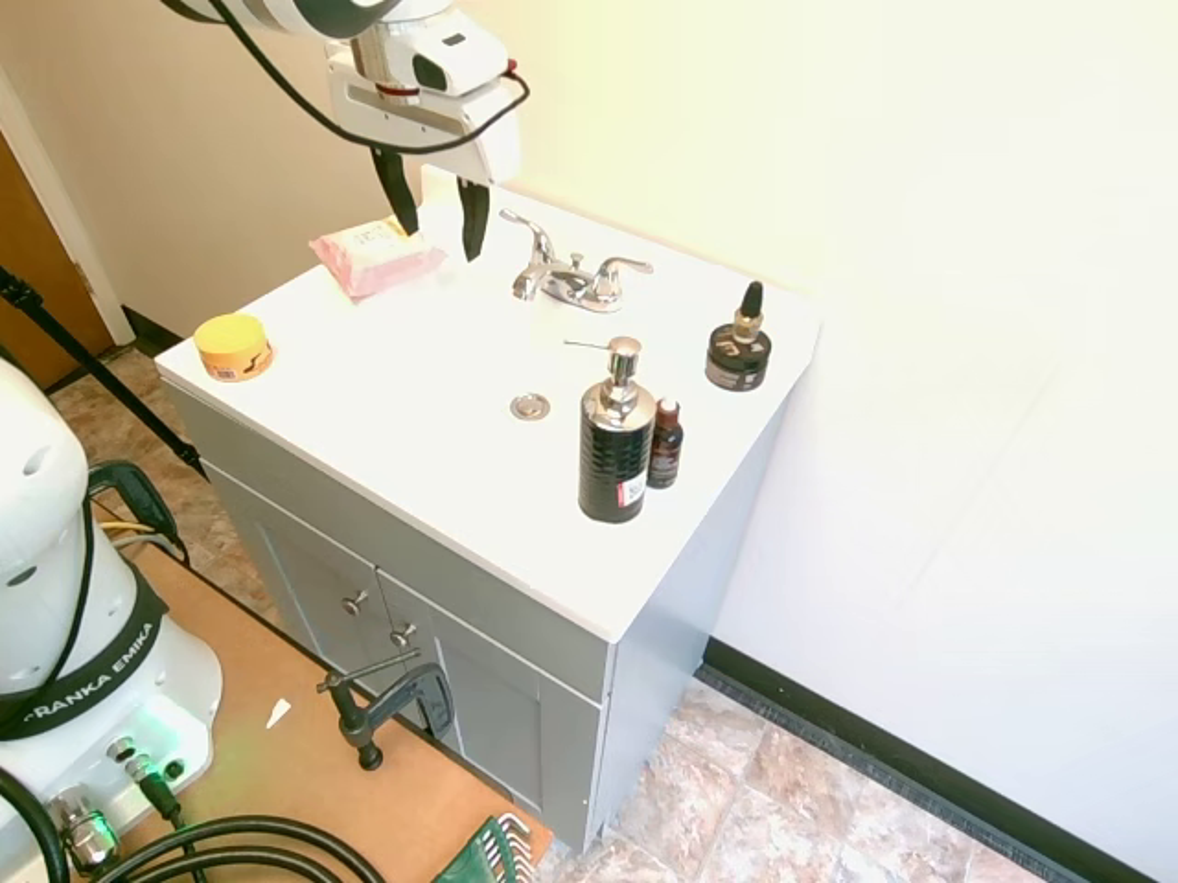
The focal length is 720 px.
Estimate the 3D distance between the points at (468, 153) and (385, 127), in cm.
10.0
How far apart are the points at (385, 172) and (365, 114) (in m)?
0.06
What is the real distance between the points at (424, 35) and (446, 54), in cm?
2.6
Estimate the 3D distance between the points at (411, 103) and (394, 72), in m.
0.05
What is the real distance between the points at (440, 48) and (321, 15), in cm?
10.6
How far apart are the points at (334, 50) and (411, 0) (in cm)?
12.8
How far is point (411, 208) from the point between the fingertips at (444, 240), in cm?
4.6
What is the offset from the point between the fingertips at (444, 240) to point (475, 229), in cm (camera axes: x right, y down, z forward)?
3.9, 0.3, -4.8
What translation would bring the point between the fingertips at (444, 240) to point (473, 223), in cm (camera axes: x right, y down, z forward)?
3.9, 0.0, -5.5
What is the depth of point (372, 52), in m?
0.57
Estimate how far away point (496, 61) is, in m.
0.57
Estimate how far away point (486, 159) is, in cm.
60.2
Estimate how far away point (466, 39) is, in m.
0.57
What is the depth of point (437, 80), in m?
0.56
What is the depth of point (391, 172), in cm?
70.2
